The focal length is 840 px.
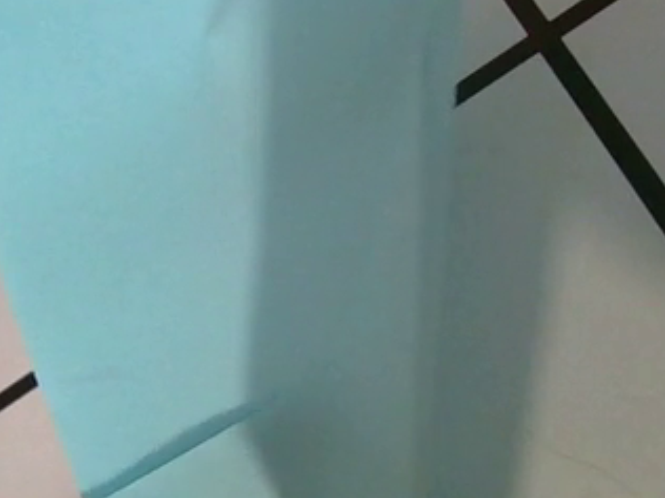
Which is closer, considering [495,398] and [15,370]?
[495,398]

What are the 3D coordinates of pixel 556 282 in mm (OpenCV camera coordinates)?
(34, 5, 124)

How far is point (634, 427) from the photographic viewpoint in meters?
0.112

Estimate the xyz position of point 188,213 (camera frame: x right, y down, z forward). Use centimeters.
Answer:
(-2.3, -0.6, 13.6)

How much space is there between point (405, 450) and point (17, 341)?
0.089 m

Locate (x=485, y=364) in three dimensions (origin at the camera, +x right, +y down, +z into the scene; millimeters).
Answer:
(23, 18, 125)

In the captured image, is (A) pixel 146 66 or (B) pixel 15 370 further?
(B) pixel 15 370

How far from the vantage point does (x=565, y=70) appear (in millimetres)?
135

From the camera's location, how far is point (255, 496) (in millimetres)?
132

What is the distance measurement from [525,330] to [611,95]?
1.55 inches

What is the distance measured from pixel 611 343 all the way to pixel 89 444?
0.303 feet

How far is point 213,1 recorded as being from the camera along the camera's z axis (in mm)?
135

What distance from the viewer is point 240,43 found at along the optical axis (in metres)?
0.136

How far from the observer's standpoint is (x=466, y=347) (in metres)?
0.127

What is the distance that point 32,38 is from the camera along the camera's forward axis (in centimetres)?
13.1

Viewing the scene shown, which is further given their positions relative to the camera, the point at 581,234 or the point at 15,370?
the point at 15,370

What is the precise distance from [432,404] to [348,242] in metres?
0.029

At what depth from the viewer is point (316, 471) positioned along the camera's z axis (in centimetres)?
12.9

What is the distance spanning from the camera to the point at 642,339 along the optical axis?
0.379 ft

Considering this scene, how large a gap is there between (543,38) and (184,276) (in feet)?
0.233
